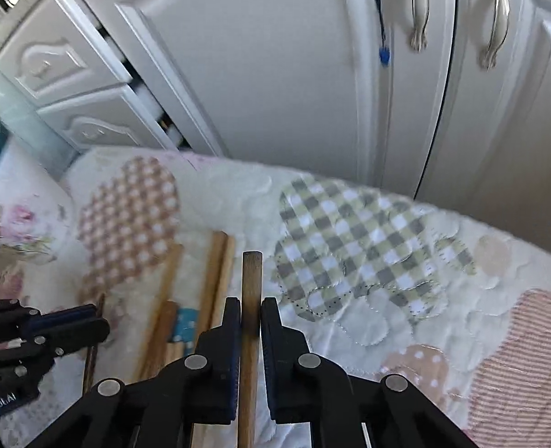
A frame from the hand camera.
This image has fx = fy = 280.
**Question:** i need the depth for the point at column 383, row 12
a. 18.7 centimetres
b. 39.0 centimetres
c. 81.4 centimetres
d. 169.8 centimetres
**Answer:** a.

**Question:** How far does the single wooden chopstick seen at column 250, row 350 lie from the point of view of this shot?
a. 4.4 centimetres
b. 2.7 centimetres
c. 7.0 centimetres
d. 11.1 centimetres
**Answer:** d.

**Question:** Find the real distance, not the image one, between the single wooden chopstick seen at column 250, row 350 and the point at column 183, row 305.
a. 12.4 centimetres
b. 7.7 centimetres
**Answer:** b.

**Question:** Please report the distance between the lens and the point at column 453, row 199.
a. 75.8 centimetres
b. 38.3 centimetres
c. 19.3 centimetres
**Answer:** b.

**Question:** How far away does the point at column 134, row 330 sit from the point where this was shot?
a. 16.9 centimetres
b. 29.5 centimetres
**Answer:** a.

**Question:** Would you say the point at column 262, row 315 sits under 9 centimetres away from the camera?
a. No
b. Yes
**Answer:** a.

